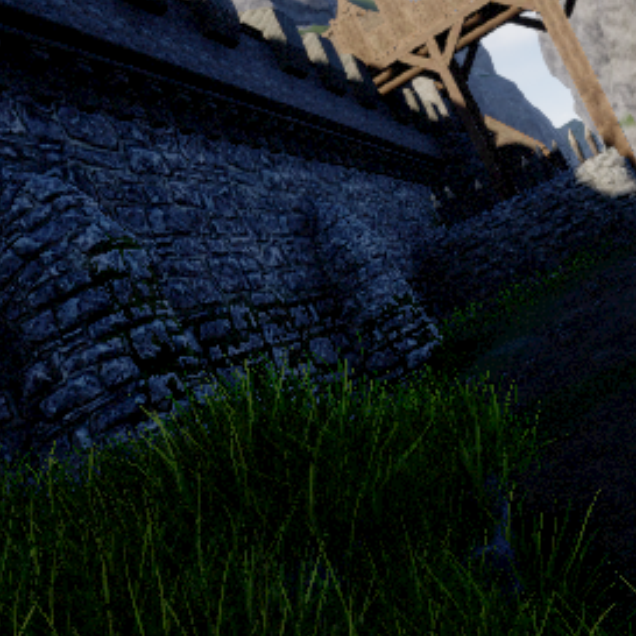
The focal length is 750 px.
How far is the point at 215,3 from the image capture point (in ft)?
57.4

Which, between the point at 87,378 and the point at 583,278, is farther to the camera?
the point at 583,278

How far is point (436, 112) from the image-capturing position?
117ft

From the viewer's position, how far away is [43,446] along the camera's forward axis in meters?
9.26

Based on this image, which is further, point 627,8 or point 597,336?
point 627,8

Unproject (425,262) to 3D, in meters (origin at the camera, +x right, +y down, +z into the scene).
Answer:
(3.85, -2.02, 26.50)

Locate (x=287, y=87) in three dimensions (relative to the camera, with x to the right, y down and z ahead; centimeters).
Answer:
(-84, -650, 2087)

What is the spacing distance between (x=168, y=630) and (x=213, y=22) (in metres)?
17.0

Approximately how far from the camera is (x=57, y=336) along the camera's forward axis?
9.48 meters

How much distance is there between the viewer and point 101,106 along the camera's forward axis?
13581 millimetres

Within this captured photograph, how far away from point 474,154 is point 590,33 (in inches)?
2003

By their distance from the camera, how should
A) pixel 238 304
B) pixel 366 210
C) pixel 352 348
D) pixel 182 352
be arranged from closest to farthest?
pixel 182 352 → pixel 238 304 → pixel 352 348 → pixel 366 210

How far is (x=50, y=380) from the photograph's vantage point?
9.37 metres

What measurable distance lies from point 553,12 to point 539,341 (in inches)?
603

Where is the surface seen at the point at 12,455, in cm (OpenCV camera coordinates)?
(-360, 162, 897)

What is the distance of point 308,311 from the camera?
17.3 m

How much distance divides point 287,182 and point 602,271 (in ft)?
27.6

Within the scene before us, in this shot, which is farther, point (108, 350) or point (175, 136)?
point (175, 136)

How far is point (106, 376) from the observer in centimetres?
935

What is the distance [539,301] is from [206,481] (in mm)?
16580

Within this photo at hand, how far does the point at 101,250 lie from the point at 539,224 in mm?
17988

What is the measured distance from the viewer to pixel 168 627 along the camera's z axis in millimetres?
2520

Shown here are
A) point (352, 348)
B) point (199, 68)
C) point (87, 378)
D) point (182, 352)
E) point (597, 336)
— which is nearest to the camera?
point (87, 378)
